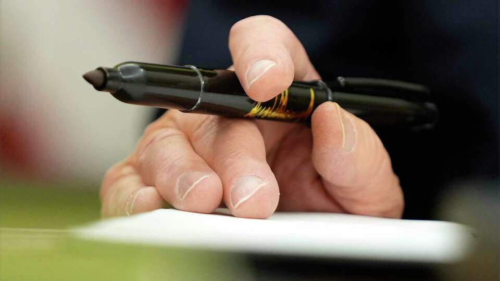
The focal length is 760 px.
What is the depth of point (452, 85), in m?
0.43
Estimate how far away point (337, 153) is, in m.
0.33
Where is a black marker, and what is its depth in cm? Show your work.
Location: (278, 109)
Edges: (83, 75), (435, 109)
Apparent size = sqrt((435 - 83)^2 + (109 - 75)^2) = 354 px
Actual size ≈ 14.8 cm
Depth = focal length * actual size / apparent size = 760 * 14.8 / 354 = 31.8 cm
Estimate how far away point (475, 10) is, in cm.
42.3
